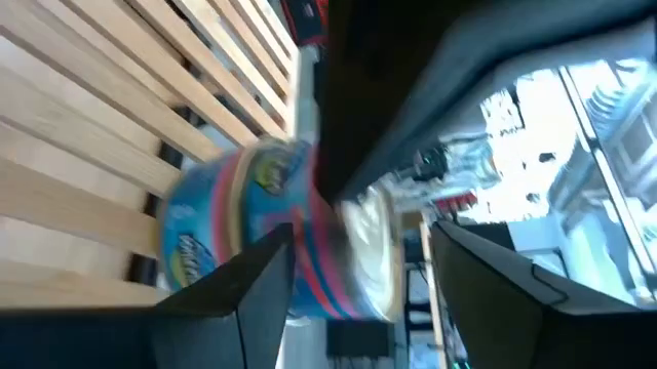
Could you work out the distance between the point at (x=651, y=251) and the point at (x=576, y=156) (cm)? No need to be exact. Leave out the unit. 102
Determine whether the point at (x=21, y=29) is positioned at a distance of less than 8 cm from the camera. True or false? false
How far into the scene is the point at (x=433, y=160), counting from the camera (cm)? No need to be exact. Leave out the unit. 351
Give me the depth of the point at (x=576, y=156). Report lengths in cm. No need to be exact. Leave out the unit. 327
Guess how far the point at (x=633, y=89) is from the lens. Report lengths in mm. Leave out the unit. 2802
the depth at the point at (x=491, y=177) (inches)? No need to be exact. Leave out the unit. 143
